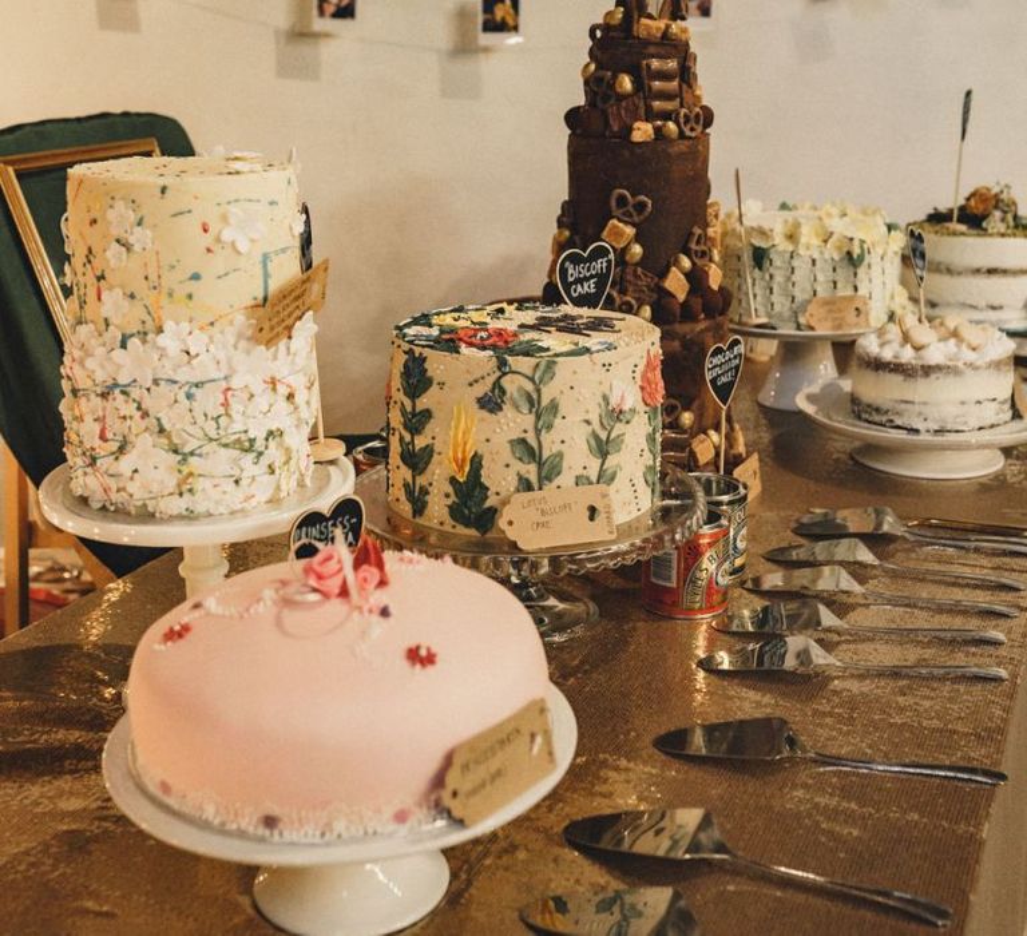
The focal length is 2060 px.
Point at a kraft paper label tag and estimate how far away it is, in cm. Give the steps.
Pixel: (499, 764)
Edges: (449, 812), (548, 717)
Span in pixels = √((548 - 449)² + (812 - 717)²) = 137 px
True span ≈ 8.3 cm
Depth = focal length × true span / span in pixels = 2060 × 8.3 / 137 = 124.8 cm
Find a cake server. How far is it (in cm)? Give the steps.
Pixel: (713, 847)
Edges: (571, 823), (951, 913)
Span in pixels = √((951 - 571)² + (913 - 823)²) = 391 px
True span ≈ 26.2 cm
Depth = focal length × true span / span in pixels = 2060 × 26.2 / 391 = 138.0 cm
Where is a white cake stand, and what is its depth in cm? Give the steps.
Pixel: (191, 528)
Edges: (55, 526), (352, 491)
Span in pixels = √((352 - 55)² + (526 - 491)²) = 299 px
True span ≈ 22.3 cm
Depth = focal length × true span / span in pixels = 2060 × 22.3 / 299 = 153.6 cm
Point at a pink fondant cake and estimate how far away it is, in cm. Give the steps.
Pixel: (328, 693)
Edges: (135, 741), (536, 637)
Span in pixels = √((536 - 135)² + (741 - 637)²) = 414 px
True span ≈ 25.2 cm
Depth = focal length × true span / span in pixels = 2060 × 25.2 / 414 = 125.4 cm
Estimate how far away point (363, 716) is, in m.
1.233
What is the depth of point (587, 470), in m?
1.642
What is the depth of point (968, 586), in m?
1.852
